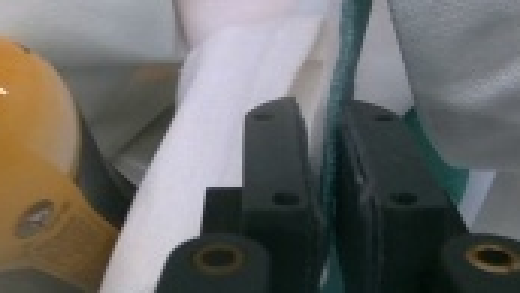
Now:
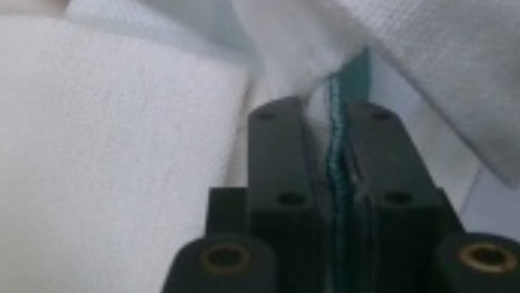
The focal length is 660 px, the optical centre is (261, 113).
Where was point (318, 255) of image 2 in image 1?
on the gripper
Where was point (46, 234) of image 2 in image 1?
hidden
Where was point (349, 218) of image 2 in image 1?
on the gripper
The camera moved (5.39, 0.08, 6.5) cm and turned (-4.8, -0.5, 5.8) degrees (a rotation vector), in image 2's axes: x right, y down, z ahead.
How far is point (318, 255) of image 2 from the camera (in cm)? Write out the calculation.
In image 1: it moves with the camera, so can't triangulate
Depth by eye ~ 7.7 cm
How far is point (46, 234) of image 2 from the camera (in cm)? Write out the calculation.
In image 1: hidden, so can't triangulate
Depth by eye ~ 10.8 cm
